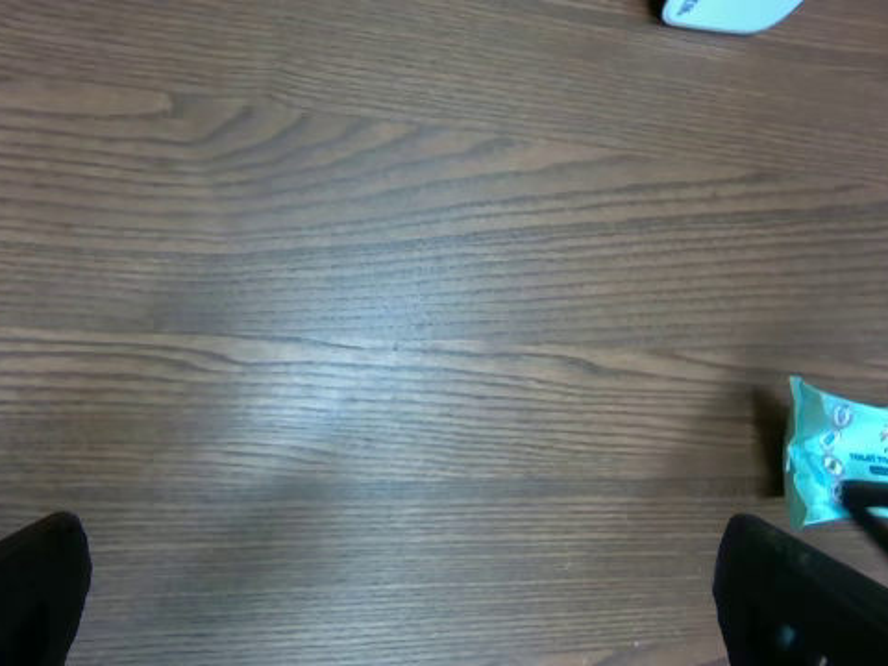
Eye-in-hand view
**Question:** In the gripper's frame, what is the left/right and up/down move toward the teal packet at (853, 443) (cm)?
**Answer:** 25.3 centimeters right and 12.4 centimeters down

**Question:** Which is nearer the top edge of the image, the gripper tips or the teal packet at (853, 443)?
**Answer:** the teal packet at (853, 443)

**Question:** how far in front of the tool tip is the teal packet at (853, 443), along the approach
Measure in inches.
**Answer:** 7.8 inches

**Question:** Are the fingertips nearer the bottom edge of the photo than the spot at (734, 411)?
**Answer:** yes

